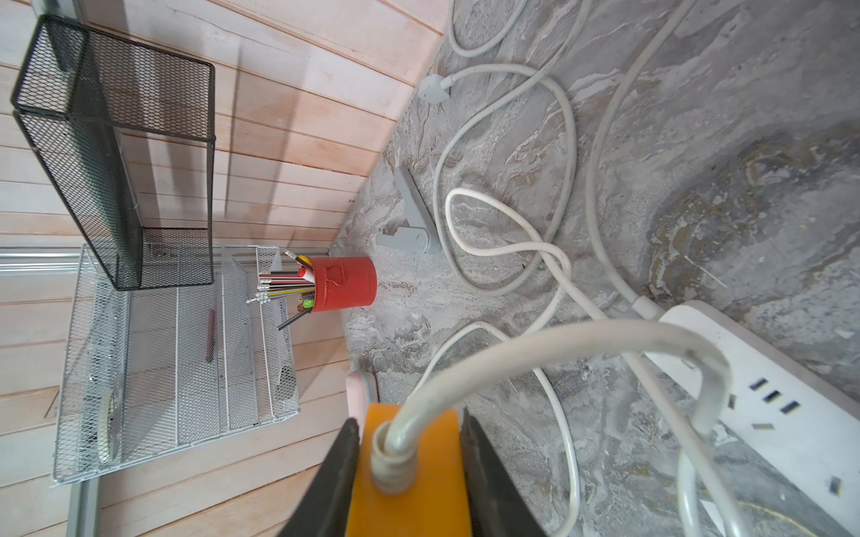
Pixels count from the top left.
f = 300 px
<question>In the wrist camera image, what side-to-side and up-down translation aligns the tool tip with the white plug at (434, 94)? Roughly is fine.</question>
<answer>2 cm right, 10 cm up</answer>
<question>How far forward of the tool tip is the white plug at (434, 94), along the tool axis? Roughly is fine.</question>
<answer>36 cm</answer>
<question>Where's the red pencil cup relative to the claw, left or right?</question>
<answer>left</answer>
<question>depth of the red pencil cup
Roughly is fine.</question>
<answer>53 cm</answer>
